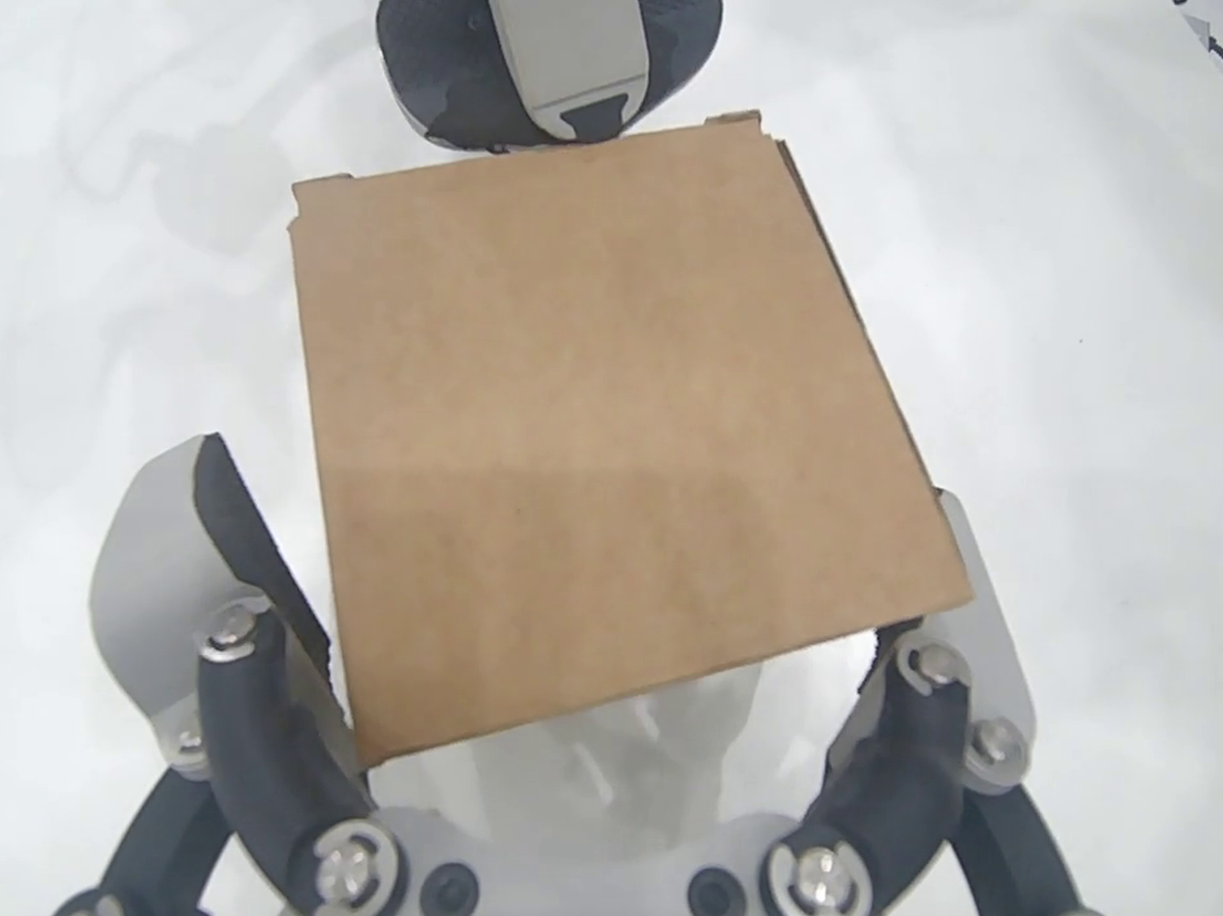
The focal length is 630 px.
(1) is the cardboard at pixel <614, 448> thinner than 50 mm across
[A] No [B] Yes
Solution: [A] No
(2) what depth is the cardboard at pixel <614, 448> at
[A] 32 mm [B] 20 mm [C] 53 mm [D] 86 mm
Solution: [D] 86 mm
